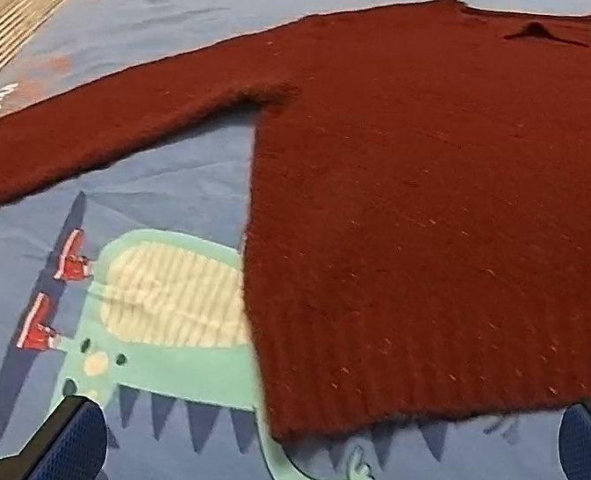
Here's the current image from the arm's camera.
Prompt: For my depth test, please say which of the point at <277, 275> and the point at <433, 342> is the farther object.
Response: The point at <277, 275> sits farther back.

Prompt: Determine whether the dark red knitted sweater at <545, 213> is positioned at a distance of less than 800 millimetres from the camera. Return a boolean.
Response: true

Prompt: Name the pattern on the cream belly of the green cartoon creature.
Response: Thin stripes

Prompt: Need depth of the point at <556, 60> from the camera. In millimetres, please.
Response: It's roughly 437 millimetres from the lens.

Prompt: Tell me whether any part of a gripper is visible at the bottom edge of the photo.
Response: Yes, at both bottom corners.

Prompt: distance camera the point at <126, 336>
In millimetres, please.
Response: 328 millimetres, roughly.

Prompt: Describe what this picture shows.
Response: A dark red knitted sweater lies spread out on a blue printed fabric with a green cartoon creature, with gripper tips at the bottom corners.

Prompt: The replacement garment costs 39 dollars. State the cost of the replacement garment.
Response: The replacement garment costs 39 dollars.

